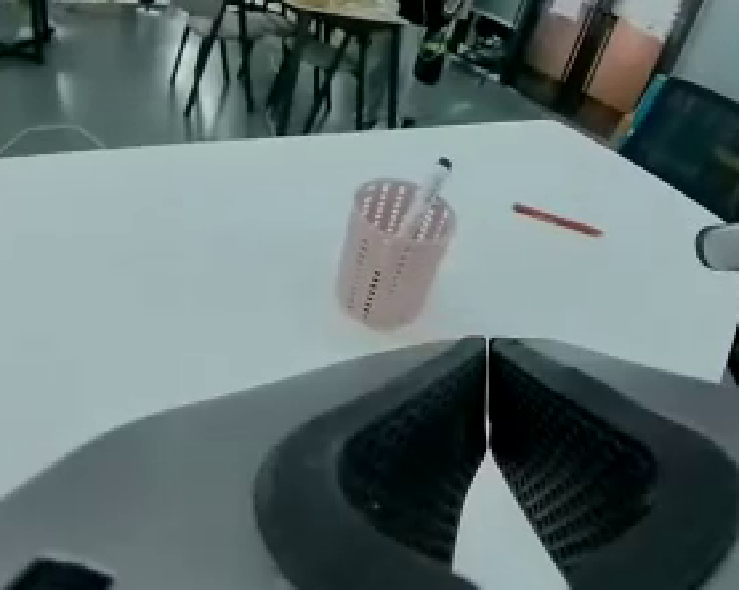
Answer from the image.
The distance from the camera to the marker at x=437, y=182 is 33.9 centimeters.
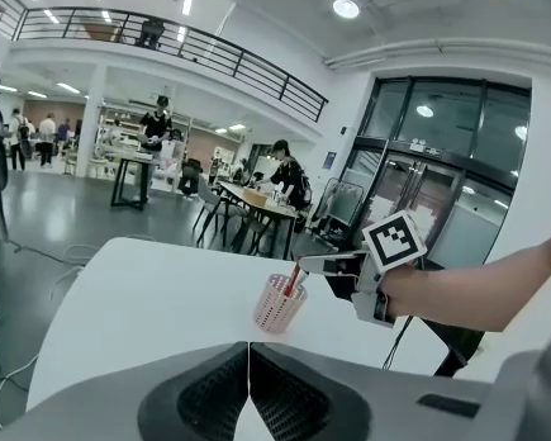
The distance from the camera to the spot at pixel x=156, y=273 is 38.5 centimeters.
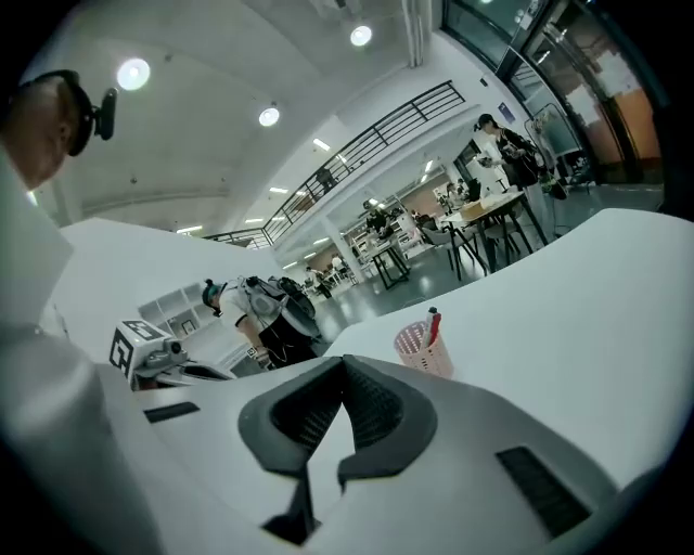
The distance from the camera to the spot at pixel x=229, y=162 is 404.4 centimeters.
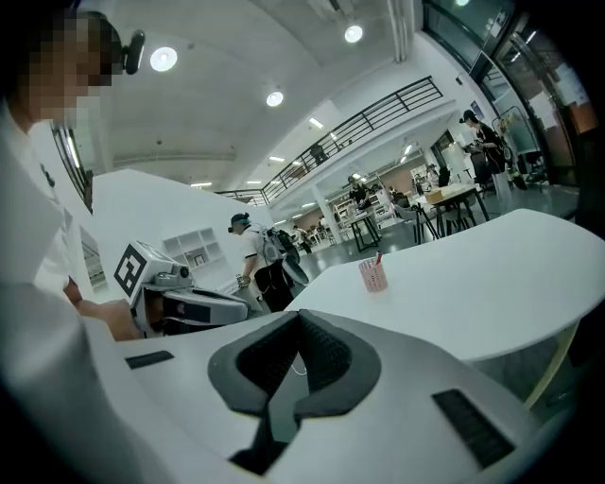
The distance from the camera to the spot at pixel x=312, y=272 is 346.3 centimeters.
